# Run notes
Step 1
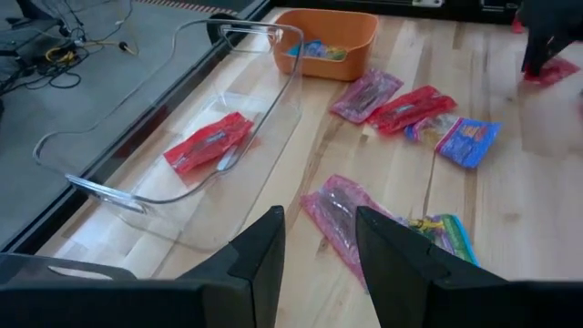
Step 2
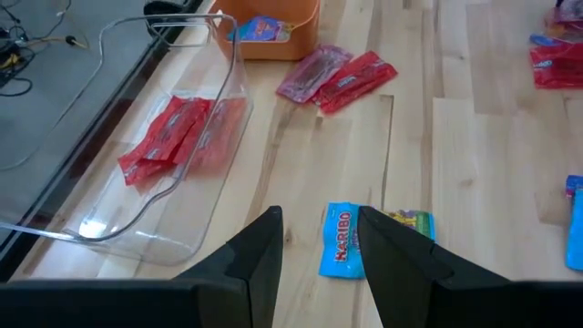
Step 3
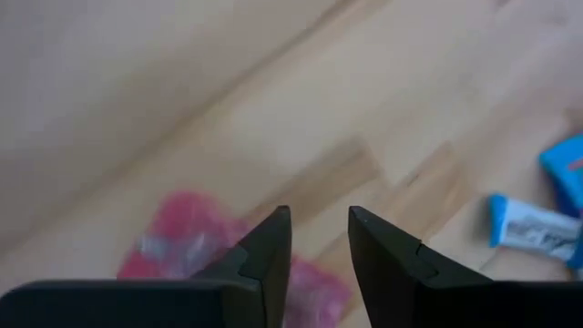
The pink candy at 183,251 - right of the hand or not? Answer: nope
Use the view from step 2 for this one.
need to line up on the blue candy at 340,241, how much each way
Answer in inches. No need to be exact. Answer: Translate 1 inch to the right and 4 inches down.
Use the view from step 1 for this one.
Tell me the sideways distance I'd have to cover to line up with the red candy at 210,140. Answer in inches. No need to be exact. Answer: My estimate is 5 inches to the left.
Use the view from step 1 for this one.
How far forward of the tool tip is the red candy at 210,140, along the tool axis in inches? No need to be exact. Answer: 10 inches ahead.
